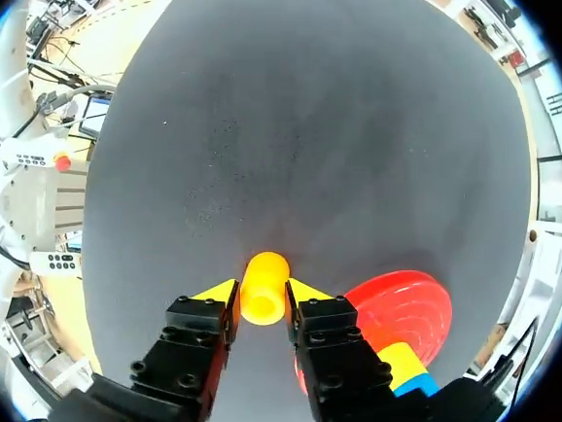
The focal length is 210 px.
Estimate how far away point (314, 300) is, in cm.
8.5
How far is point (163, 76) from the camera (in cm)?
14.6
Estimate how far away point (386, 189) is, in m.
0.138
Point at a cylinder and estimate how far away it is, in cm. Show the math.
Pixel: (266, 274)
Edge pixels: (241, 285), (284, 291)
Size in pixels = √((284 − 241)² + (291 − 285)²) = 43 px
Physical size ≈ 2.4 cm
Depth = focal length × physical size / size in pixels = 210 × 2.4 / 43 = 11.7 cm
